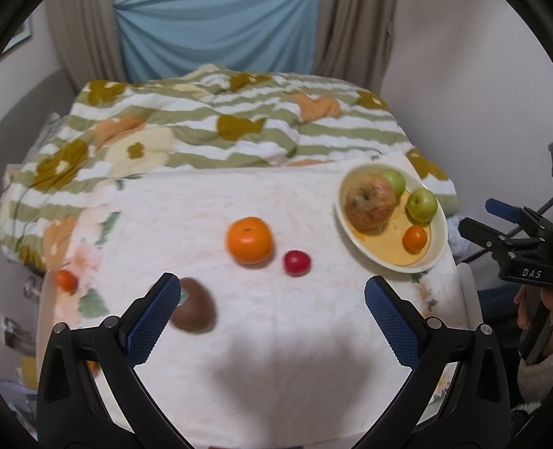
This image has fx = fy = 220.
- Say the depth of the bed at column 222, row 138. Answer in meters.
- 0.670 m.
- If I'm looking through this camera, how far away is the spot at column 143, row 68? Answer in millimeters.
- 1005 mm.
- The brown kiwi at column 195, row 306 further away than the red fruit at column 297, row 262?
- No.
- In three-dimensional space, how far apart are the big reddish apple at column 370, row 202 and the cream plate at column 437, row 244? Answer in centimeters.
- 14.3 cm.
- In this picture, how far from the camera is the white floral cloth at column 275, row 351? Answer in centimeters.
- 21.6 cm.
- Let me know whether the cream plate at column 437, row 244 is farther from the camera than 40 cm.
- No.
